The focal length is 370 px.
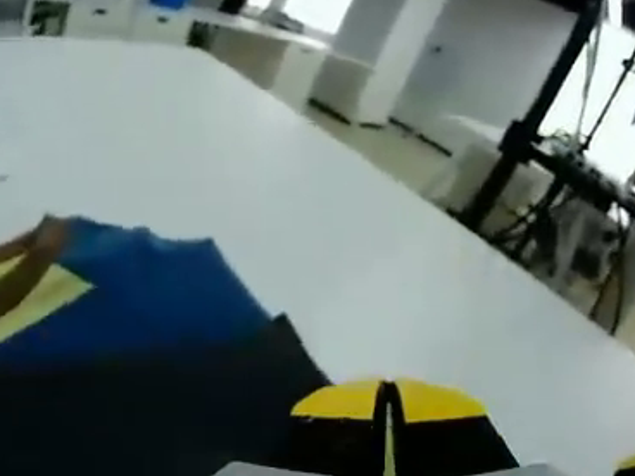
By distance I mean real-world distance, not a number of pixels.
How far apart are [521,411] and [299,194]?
263mm

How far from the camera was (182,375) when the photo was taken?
0.484ft

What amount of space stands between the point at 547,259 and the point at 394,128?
3.417 metres

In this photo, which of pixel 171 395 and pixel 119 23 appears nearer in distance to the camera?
pixel 171 395

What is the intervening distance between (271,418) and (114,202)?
0.607 feet

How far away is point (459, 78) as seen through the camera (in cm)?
414.2

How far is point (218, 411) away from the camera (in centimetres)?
13.9

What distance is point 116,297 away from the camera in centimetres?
16.7

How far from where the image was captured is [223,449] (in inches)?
4.92

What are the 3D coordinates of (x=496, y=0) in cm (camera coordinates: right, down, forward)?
(217.6, -310.9, 360.6)

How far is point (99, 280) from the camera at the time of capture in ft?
0.557

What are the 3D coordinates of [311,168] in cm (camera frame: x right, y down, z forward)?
(-0.8, -7.9, 41.1)

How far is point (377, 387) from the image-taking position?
4.07 inches

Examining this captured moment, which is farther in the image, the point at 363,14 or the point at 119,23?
the point at 363,14

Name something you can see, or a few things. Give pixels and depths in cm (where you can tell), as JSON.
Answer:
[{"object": "table", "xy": [164, 145], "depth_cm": 33.3}, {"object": "blue garment", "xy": [80, 354]}]

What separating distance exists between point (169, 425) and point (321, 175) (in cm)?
32.3

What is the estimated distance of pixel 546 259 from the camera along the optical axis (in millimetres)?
1682

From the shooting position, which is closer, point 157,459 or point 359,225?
point 157,459
